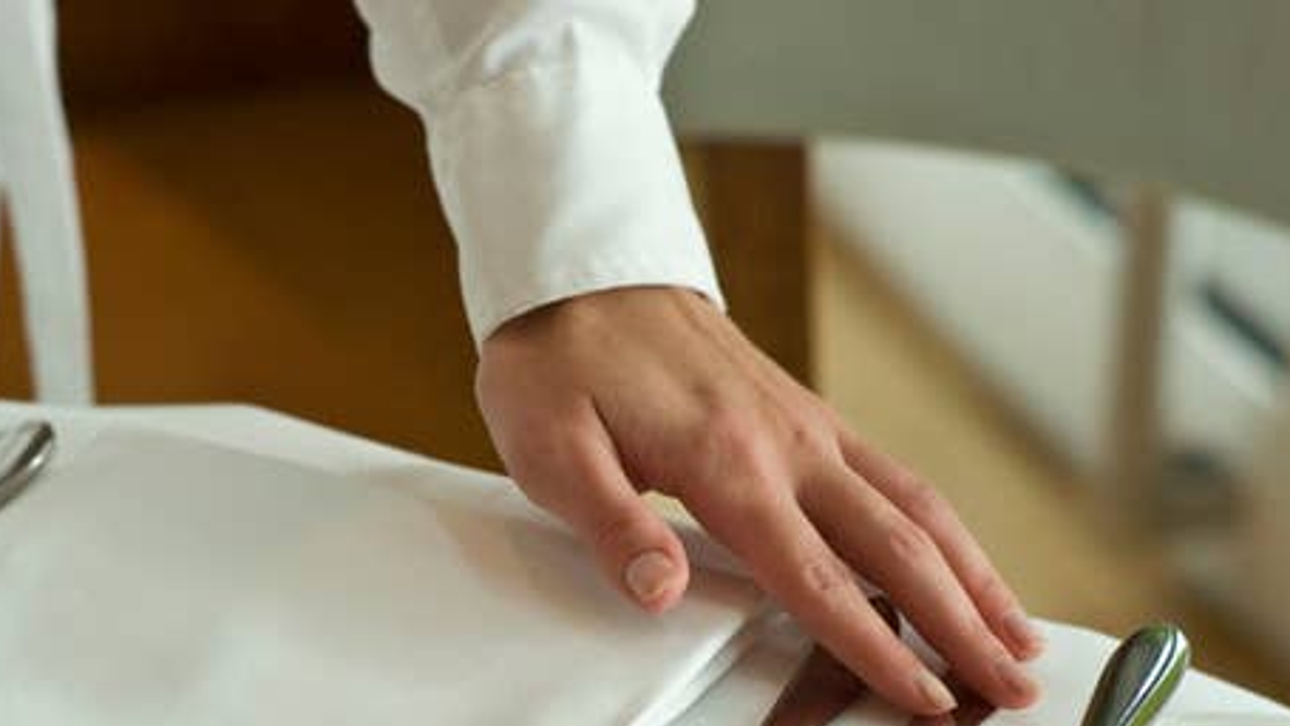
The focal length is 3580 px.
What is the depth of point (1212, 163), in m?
1.466
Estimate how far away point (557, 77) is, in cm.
117.0
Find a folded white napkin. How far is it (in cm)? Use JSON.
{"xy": [267, 707], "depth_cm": 98.1}
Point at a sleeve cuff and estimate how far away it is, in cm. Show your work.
Position in the image: (565, 188)
Endpoints: (429, 126), (710, 256)
Size in pixels = √((710 - 429)² + (256 - 126)²) = 310 px
Physical size ≈ 10.0 cm
Depth = focal length · physical size / size in pixels = 3580 · 10.0 / 310 = 115.5 cm
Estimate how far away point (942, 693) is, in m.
0.986
